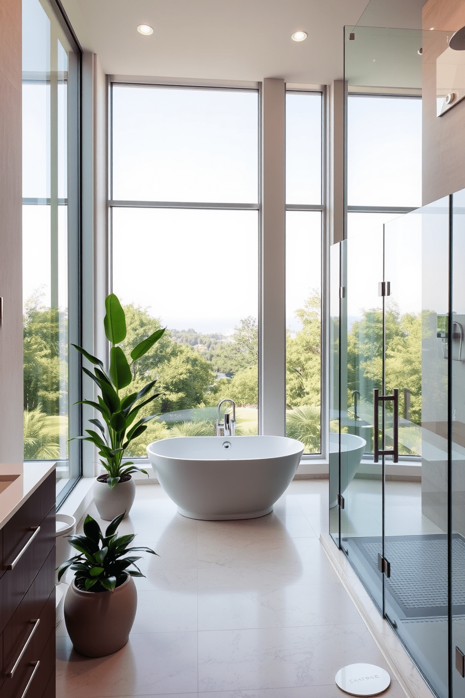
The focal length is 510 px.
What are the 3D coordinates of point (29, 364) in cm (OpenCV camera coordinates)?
(-108, 8, 271)

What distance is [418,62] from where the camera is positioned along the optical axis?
2.37 m

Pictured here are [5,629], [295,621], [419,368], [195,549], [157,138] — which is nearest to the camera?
[5,629]

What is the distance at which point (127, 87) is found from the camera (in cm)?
438

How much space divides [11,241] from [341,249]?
179 centimetres

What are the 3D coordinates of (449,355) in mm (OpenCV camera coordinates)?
(696, 22, 1641)

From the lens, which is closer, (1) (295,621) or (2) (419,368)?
(2) (419,368)

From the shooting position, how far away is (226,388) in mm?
4520

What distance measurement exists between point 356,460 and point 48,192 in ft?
7.76

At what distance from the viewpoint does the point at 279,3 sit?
129 inches

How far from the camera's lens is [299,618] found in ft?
7.66

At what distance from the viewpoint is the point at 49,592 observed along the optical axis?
1543 mm

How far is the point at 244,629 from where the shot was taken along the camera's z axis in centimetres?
225

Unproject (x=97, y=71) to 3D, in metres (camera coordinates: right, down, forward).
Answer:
(-1.05, -2.15, 3.95)

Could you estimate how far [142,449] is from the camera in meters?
4.48

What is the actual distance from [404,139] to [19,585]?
92.5 inches

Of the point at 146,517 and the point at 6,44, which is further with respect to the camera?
the point at 146,517

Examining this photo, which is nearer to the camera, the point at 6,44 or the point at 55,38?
the point at 6,44

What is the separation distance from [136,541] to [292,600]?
1.11m

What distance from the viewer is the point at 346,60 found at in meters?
2.95

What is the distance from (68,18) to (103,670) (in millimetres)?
3756

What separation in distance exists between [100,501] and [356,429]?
182 cm

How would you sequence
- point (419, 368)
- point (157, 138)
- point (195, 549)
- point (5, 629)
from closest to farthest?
point (5, 629) → point (419, 368) → point (195, 549) → point (157, 138)
